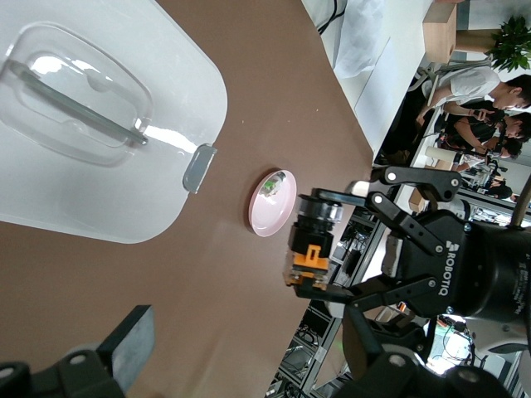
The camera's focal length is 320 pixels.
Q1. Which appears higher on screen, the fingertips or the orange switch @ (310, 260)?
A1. The orange switch @ (310, 260) is higher in the photo.

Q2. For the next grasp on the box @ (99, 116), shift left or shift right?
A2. Should be left.

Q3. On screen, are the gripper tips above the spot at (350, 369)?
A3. Yes.

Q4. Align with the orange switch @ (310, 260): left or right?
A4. My answer: right.

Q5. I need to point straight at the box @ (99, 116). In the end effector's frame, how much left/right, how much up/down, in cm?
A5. It's 13.9 centimeters to the left and 12.8 centimeters up.

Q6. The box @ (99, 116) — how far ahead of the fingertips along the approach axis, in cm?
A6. Roughly 13.0 centimeters ahead of the tips.

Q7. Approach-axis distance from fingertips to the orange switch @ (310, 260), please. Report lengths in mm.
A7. 73 millimeters more.

